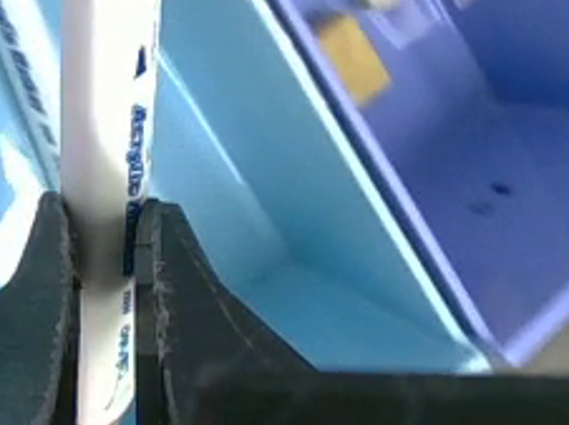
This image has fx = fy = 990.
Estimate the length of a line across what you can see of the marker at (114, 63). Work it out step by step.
Actual size: about 1.3 cm
Opposite edges: (63, 63), (156, 64)
Size in the image = sqrt((156 - 63)^2 + (64 - 63)^2) = 93 px
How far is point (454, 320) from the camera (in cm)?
19.8
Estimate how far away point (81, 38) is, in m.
0.13
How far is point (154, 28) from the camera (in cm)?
13.2
